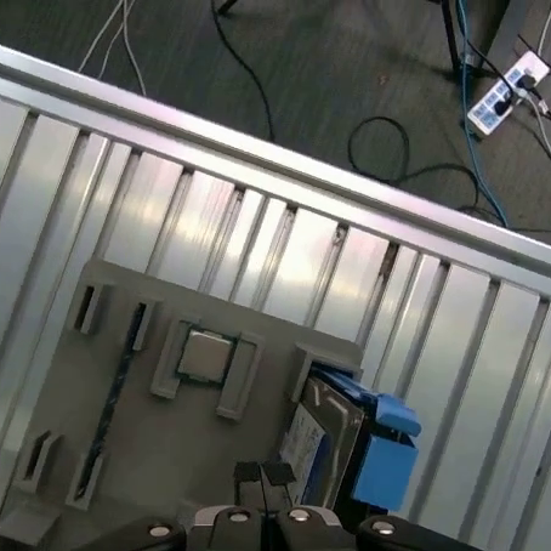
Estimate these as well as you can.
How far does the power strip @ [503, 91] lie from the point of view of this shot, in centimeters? about 118.9 centimeters
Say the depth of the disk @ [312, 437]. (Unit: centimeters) about 25.0 centimeters
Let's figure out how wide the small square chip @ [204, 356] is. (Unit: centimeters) about 3.2 centimeters
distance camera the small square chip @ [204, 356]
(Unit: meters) about 0.329 meters
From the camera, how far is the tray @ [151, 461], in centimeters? about 33.5 centimeters
